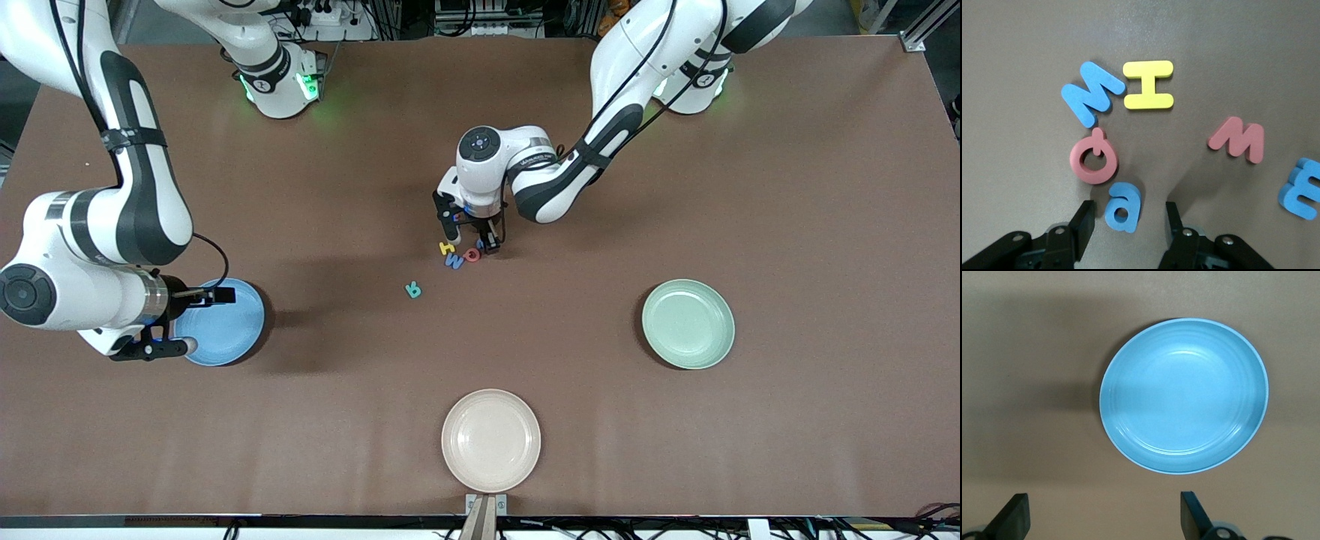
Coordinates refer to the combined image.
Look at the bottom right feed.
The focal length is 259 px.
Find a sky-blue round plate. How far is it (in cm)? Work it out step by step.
Location: (1184, 397)
Endpoints: (1099, 396), (1268, 396)
Apparent size = 1268 - 1099 = 169 px
True size ≈ 19.5 cm
Distance from the camera = focal length × true size / apparent size = 259 × 19.5 / 169 = 29.9 cm
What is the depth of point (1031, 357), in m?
0.312
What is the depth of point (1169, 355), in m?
0.303
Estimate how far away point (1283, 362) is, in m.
0.306
